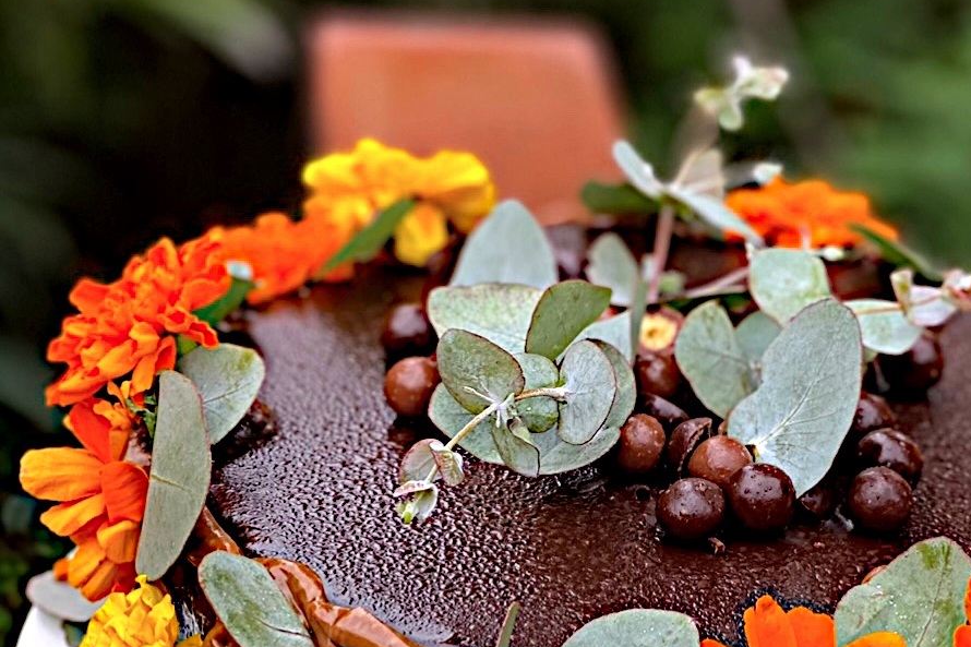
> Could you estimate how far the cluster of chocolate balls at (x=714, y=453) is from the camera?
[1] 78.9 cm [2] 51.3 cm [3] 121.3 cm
[2] 51.3 cm
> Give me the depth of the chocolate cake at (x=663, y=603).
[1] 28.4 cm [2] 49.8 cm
[2] 49.8 cm
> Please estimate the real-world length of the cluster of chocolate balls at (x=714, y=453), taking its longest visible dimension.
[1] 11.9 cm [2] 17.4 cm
[1] 11.9 cm
